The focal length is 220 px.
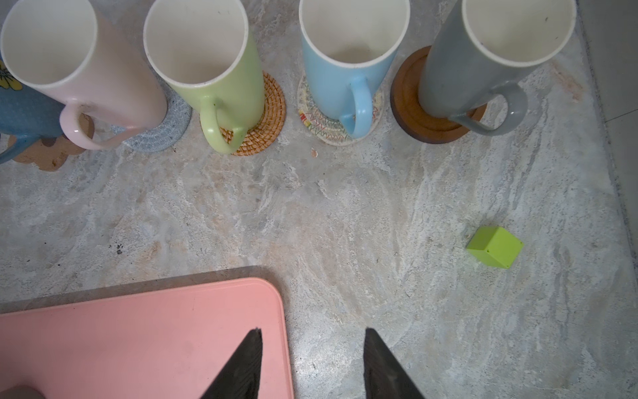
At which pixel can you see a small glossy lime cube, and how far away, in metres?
[496, 247], 0.230 metres

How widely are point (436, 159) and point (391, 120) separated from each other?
6.9cm

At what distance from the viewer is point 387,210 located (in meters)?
0.266

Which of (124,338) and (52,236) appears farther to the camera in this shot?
(52,236)

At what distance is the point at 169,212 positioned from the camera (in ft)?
0.906

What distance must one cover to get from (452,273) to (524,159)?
6.07 inches

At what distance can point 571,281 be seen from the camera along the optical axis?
253mm

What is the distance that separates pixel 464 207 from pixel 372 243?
0.377 ft

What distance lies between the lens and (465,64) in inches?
6.99

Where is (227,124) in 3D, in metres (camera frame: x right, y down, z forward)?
(-0.084, -0.083, 0.230)

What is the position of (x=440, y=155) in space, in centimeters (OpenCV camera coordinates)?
(15.8, -6.3, 26.8)

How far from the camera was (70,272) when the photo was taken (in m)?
0.281

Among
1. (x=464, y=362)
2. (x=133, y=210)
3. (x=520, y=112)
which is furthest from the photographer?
(x=133, y=210)

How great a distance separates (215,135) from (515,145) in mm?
333

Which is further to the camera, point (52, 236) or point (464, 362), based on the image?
point (52, 236)

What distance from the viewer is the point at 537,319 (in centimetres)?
25.1

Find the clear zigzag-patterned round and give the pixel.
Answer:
[319, 126]

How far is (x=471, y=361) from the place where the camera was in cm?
25.0

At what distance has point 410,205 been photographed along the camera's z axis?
265 mm
